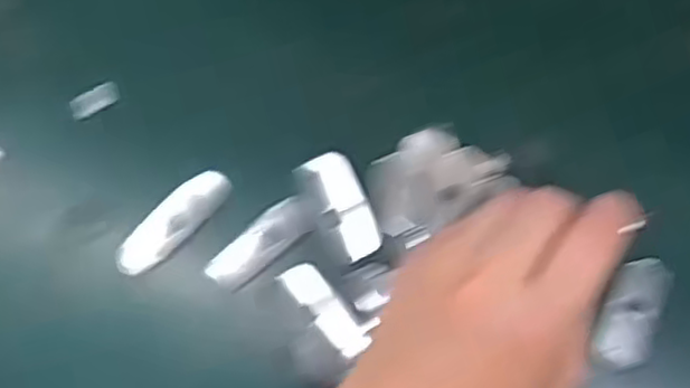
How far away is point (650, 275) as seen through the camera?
0.347 metres

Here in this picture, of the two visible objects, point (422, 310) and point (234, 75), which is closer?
point (422, 310)

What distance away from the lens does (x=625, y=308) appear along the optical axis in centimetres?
34.3

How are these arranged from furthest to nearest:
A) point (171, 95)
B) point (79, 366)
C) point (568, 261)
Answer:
point (171, 95) > point (79, 366) > point (568, 261)

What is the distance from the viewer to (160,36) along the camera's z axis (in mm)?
375

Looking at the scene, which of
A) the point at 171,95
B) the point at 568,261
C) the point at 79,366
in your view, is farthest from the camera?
the point at 171,95

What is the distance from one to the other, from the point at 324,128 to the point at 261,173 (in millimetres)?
39

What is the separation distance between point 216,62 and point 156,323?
13.0 cm

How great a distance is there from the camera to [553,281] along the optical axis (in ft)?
0.830

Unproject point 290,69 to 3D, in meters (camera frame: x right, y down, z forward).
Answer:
(-0.027, -0.061, 0.383)

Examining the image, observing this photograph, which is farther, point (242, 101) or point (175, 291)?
point (242, 101)

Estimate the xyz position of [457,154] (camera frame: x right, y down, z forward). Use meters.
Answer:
(0.052, -0.018, 0.360)

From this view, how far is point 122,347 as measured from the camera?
0.339 metres

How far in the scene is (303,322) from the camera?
1.071ft

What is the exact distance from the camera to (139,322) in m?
0.342

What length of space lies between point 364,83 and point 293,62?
0.036m

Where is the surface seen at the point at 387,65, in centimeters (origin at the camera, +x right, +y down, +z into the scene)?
(2.1, -6.3, 38.4)

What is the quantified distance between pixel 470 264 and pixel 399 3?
6.63 inches

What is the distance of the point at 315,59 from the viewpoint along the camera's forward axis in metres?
0.383

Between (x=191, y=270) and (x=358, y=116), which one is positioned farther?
(x=358, y=116)

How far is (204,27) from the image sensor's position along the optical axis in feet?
1.243

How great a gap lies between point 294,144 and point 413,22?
0.085m
